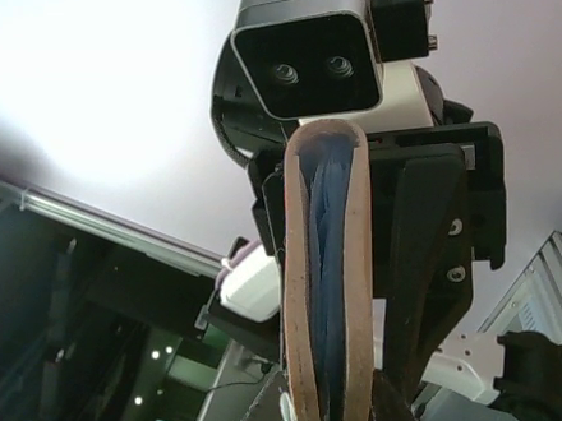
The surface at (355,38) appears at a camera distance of 14.8 centimeters.
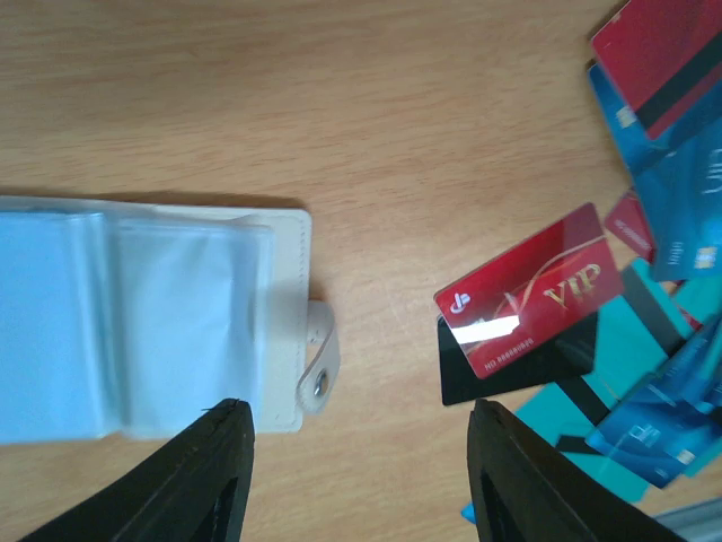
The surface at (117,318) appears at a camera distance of 16.8 centimeters.
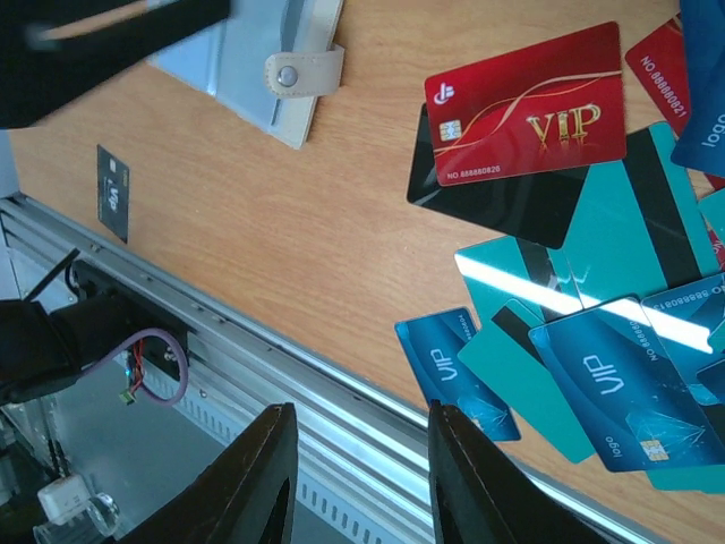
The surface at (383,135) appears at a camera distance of 24.5 centimeters.
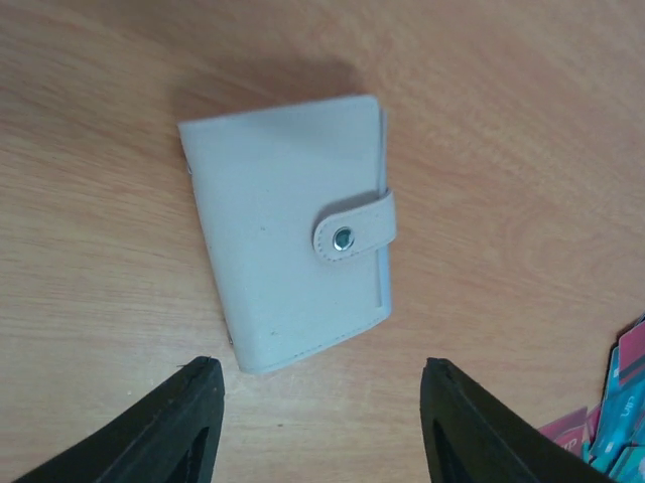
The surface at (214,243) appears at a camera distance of 14.7 centimeters.
